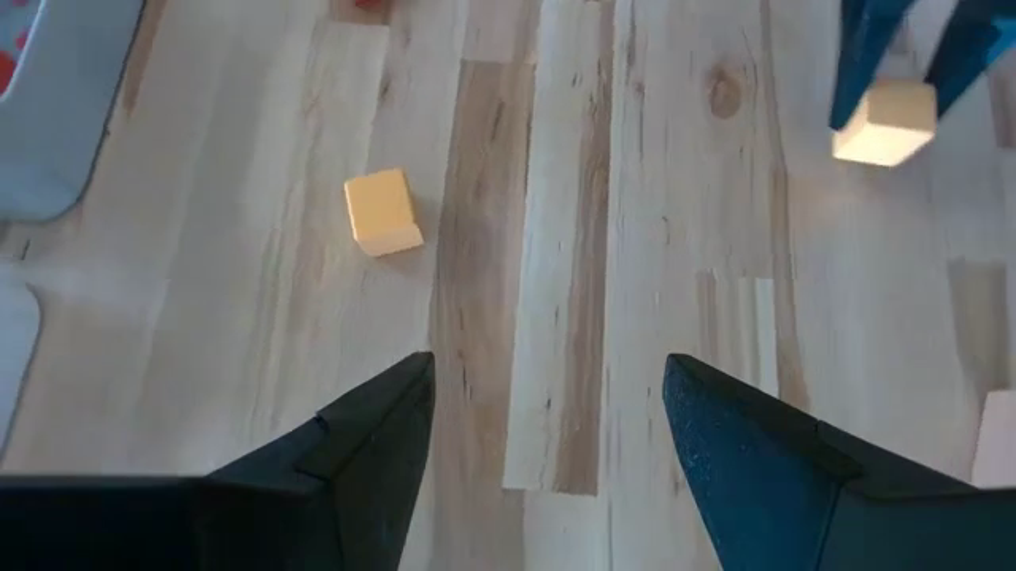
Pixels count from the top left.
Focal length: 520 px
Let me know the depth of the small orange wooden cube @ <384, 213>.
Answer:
The camera sees the small orange wooden cube @ <384, 213> at a depth of 0.237 m.
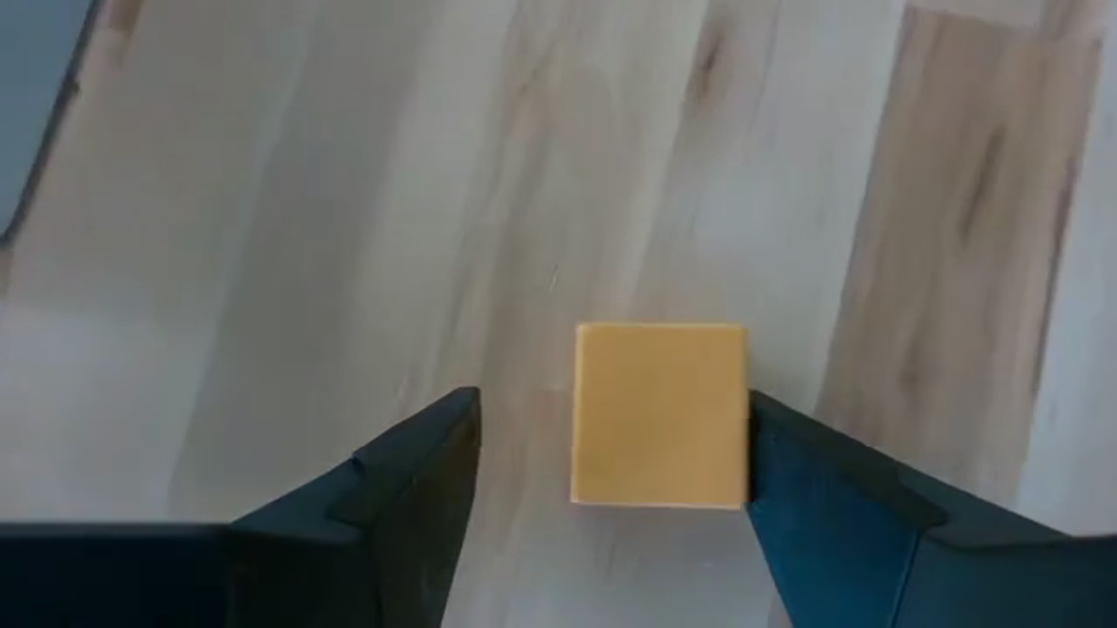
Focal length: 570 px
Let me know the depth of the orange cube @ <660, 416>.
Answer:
The camera sees the orange cube @ <660, 416> at a depth of 0.095 m.
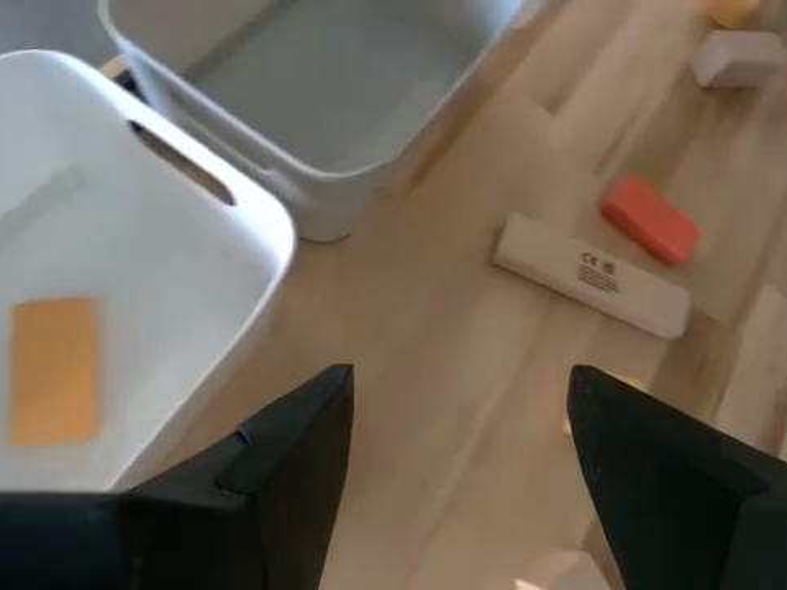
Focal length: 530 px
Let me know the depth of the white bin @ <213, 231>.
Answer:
The camera sees the white bin @ <213, 231> at a depth of 0.264 m.
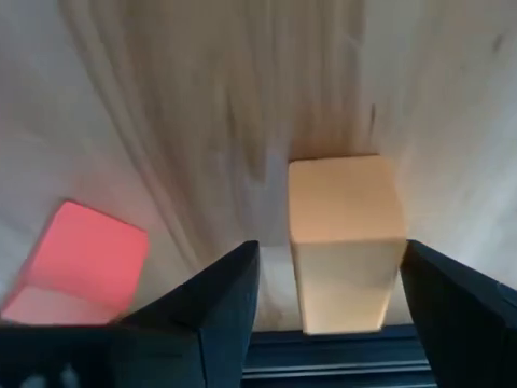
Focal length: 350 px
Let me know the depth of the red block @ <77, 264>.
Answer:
The camera sees the red block @ <77, 264> at a depth of 0.104 m.
